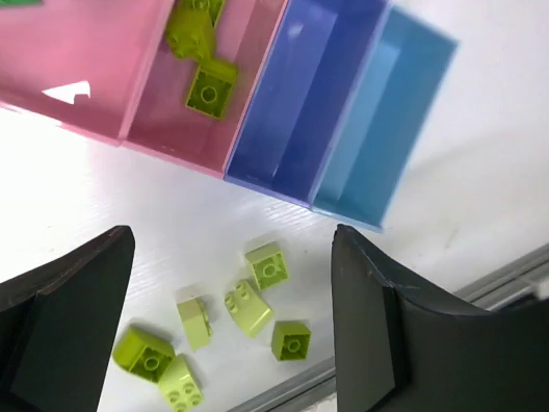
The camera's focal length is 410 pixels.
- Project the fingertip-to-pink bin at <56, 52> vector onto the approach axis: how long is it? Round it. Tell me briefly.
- Around 7 inches forward.
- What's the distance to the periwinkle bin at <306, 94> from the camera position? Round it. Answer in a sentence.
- The camera is 15 inches from the periwinkle bin at <306, 94>.
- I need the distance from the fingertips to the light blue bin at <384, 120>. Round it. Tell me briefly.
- Close to 11 inches.
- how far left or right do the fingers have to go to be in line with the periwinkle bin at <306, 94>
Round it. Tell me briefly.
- Best guess: 3 inches to the right.
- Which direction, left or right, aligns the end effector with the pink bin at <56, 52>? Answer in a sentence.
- The answer is left.
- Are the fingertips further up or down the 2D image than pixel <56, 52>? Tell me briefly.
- In the 2D image, the fingertips appear further down.
